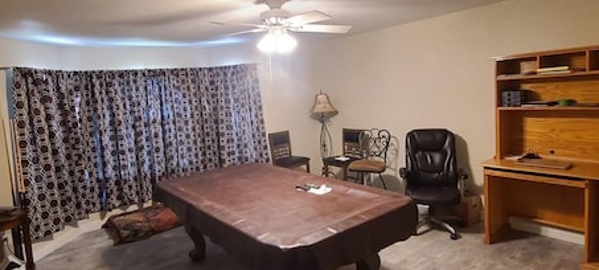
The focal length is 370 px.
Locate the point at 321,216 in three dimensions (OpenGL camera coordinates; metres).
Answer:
(0.13, -0.49, -2.25)

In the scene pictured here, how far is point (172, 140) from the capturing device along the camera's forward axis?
473 centimetres

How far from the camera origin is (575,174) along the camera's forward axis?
2.95 metres

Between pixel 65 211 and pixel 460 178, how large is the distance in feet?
13.5

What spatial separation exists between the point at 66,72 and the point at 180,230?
2.16 metres

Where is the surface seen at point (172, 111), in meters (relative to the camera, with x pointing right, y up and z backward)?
(-1.68, 0.31, -4.74)

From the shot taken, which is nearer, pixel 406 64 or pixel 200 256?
pixel 200 256

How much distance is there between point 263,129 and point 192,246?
86.9 inches

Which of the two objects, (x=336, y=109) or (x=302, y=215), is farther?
(x=336, y=109)

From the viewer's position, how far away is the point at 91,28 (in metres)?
3.26

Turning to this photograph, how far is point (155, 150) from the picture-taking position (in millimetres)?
4605

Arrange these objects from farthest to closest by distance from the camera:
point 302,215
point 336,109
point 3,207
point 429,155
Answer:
point 336,109 > point 429,155 > point 3,207 > point 302,215

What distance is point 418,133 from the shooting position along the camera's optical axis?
4.16 metres

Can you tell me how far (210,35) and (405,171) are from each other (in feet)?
8.46

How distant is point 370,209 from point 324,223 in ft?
1.11

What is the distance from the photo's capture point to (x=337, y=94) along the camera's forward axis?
5.24 meters

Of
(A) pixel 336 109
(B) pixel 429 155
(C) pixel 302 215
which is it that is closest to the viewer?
(C) pixel 302 215

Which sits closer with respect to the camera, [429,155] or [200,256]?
[200,256]

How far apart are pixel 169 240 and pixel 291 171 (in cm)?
156

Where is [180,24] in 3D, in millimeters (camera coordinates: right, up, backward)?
(-1138, 1052, -3407)

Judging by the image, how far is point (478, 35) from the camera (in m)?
3.75

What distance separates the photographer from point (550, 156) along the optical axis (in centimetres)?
352

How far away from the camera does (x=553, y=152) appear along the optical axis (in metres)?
3.51
